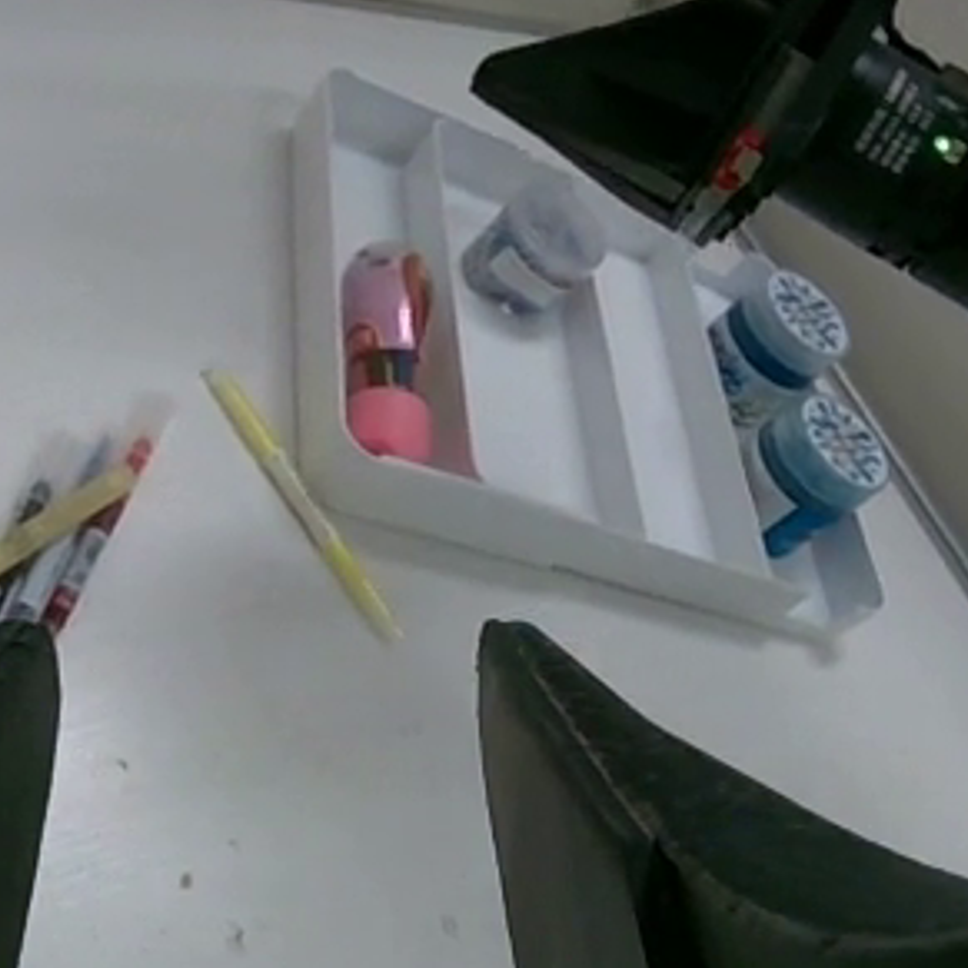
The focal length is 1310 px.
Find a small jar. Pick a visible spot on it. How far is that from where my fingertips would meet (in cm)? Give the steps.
Where the fingertips would meet: at (264, 643), depth ≈ 14.9 cm
Small jar: at (783, 334), depth ≈ 72.2 cm
Ahead = object depth − fingertip depth = 72.2 − 14.9 = 57.3 cm
Right of the fingertips ≈ 26.6 cm
Down from the fingertips ≈ -10.9 cm
Total distance = √(ahead² + right² + down²) = √(57.3² + 26.6² + (-10.9)²) = 64.1 cm
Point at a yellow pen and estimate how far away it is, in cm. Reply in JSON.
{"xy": [227, 390], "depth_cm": 58.8}
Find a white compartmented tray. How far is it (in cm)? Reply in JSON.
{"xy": [583, 434], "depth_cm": 69.5}
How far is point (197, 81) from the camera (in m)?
0.710
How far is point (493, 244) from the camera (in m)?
0.706
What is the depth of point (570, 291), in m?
0.745
